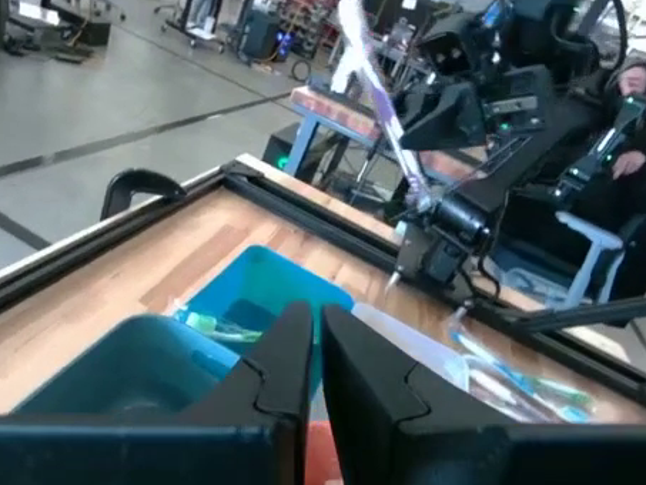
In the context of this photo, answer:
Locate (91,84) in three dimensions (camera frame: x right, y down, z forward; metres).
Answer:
(-1.797, -1.229, 3.429)

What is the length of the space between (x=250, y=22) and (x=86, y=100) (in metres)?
2.700

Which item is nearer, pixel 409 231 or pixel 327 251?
pixel 327 251

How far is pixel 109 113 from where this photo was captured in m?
3.119

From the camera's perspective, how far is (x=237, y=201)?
0.726 metres

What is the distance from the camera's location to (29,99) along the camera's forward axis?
2.806 meters

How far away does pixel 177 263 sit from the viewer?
53.0 cm

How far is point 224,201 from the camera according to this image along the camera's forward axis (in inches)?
27.84

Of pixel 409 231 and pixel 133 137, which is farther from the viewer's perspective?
pixel 133 137

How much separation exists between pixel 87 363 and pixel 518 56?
0.473 meters

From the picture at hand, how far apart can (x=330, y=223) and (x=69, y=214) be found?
5.442 feet

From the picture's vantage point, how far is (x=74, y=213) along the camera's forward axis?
6.550ft

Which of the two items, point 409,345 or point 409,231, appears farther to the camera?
point 409,231

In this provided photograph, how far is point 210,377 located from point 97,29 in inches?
189.73

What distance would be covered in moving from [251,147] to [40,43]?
190.1 cm

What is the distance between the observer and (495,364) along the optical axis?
1.984ft

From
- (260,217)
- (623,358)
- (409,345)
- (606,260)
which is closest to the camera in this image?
(409,345)

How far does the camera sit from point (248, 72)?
5322 mm

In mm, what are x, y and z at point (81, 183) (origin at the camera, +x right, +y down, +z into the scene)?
(-1225, -302, 2232)

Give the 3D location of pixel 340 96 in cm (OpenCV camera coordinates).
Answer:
(6.3, -59.0, 189.3)

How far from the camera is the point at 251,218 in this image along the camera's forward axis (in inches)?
27.52

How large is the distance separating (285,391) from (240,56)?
5.978 metres

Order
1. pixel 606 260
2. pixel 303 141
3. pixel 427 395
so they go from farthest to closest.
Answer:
pixel 606 260 → pixel 303 141 → pixel 427 395
